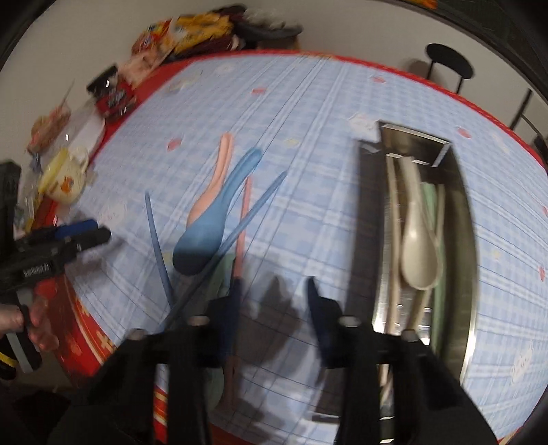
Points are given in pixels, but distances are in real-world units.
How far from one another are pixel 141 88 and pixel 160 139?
39.6 cm

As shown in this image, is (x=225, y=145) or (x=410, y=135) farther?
(x=225, y=145)

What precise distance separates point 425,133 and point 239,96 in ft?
0.926

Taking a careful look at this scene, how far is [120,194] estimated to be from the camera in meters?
0.250

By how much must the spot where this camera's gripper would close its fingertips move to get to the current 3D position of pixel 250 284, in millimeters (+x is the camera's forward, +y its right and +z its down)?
(44, -19, 12)

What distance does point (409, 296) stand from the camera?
5.75 inches

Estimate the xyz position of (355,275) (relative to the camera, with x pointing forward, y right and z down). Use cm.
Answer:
(16.3, 6.9, 4.0)

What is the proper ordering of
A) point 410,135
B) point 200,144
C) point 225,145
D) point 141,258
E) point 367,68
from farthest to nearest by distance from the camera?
point 367,68
point 200,144
point 225,145
point 141,258
point 410,135

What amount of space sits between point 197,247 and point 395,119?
0.299 metres

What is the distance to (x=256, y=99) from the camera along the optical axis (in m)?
0.287

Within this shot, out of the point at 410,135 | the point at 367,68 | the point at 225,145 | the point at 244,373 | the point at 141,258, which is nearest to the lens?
the point at 244,373

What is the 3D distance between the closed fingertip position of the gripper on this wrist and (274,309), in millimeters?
44

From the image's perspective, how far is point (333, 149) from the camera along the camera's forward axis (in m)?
0.221

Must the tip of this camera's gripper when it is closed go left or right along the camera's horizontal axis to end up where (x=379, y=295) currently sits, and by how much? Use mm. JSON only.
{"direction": "right", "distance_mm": 67}

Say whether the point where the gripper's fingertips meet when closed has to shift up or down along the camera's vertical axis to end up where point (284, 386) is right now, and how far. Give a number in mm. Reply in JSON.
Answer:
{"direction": "down", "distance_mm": 90}

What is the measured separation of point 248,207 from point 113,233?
192 mm

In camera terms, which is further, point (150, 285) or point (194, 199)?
point (194, 199)

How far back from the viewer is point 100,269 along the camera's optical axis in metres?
0.204

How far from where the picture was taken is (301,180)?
0.686 ft

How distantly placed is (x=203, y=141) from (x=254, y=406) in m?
0.307

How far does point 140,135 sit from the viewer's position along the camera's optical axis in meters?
0.309

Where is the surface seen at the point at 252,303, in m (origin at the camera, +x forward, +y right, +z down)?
(0.167, -0.016, 0.063)

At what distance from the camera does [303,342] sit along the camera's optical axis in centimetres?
14.7

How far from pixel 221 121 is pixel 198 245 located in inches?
7.91

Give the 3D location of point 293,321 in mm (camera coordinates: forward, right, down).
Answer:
(156, 17, 75)

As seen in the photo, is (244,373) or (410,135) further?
(410,135)

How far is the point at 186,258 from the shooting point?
166 mm
